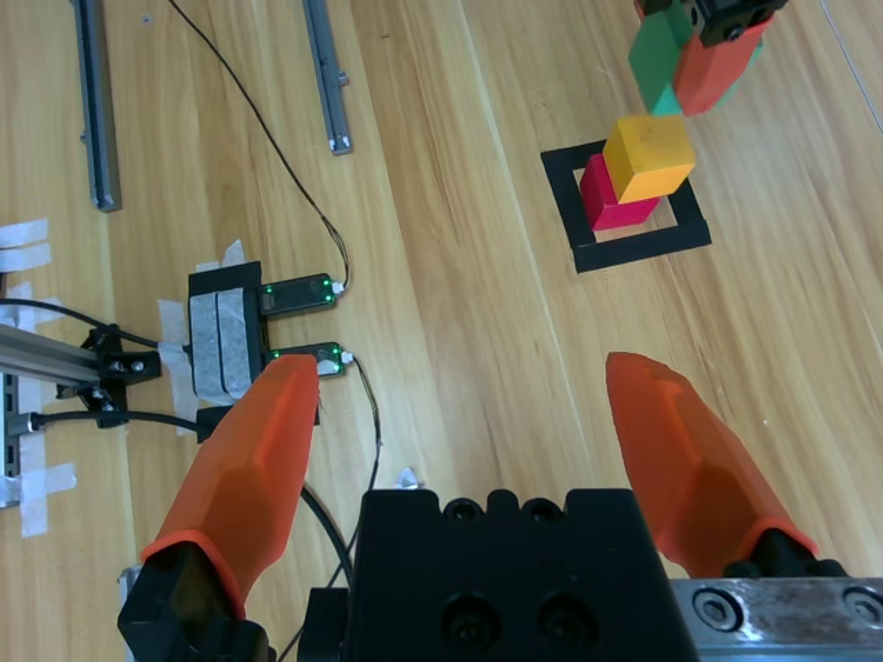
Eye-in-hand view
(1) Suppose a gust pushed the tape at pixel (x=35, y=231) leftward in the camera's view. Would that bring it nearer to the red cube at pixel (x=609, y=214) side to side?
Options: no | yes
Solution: no
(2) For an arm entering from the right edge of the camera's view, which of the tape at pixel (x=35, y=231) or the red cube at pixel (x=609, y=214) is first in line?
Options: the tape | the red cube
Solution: the red cube
